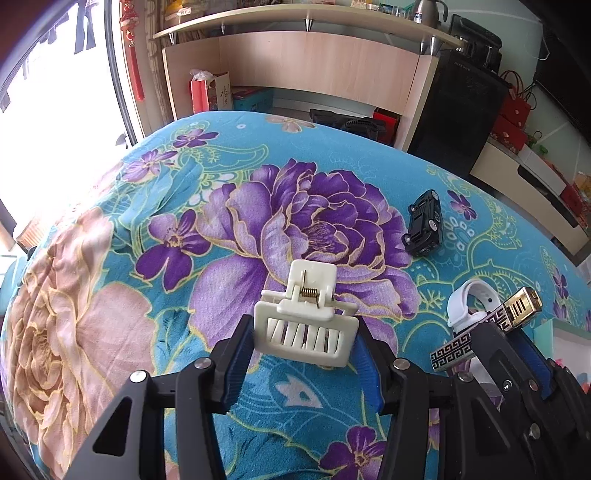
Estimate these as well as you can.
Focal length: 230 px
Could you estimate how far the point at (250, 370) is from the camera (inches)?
Roughly 4.9 in.
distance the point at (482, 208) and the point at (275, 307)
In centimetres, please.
Roughly 29.7 cm.
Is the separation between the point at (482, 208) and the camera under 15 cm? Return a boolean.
False
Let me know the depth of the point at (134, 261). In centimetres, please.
Roughly 15.2 cm.
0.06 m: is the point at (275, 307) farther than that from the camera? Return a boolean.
True
